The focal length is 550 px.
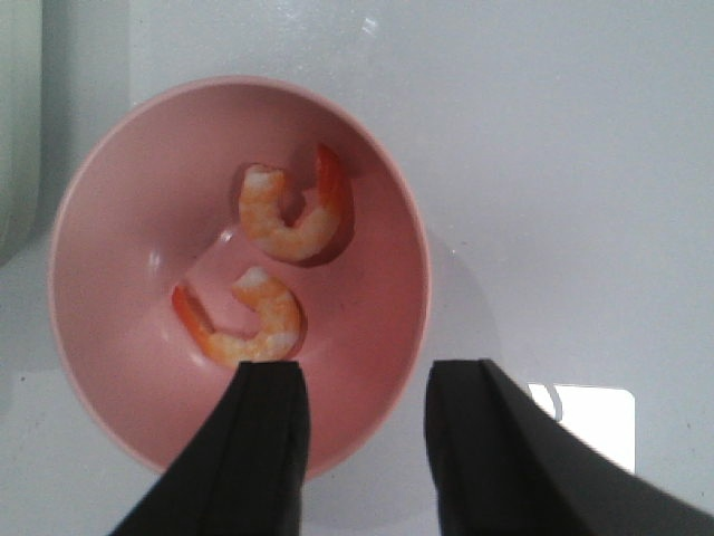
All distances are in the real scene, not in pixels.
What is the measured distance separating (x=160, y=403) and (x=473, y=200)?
0.149m

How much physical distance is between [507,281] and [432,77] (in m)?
0.092

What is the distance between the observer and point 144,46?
0.259 metres

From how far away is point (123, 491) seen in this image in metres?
0.259

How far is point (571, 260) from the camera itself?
8.83 inches

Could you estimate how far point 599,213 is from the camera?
0.731 ft

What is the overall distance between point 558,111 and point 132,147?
0.548 ft

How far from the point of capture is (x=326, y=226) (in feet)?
0.727

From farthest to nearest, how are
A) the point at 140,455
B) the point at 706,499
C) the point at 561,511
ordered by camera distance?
the point at 706,499 > the point at 140,455 > the point at 561,511

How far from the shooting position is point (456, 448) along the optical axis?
85 millimetres

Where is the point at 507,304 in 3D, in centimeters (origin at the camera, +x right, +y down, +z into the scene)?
(6.4, 2.0, 22.9)

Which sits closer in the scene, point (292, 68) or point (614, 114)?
point (614, 114)

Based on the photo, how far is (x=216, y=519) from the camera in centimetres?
7.6

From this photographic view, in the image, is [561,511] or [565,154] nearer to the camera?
[561,511]

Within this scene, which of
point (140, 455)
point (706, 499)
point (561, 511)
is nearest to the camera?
point (561, 511)

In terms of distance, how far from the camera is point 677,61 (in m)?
0.218

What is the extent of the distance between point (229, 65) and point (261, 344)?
127 millimetres

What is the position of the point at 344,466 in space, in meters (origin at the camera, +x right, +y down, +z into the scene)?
(-0.004, 0.092, 0.240)

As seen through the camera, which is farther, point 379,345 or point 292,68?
point 292,68

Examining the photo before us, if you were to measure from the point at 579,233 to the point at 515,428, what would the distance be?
0.158 meters

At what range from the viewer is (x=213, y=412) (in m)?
0.102

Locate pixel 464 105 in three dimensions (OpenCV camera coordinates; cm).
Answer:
(4.7, -6.3, 23.2)

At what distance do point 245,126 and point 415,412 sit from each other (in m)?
0.136
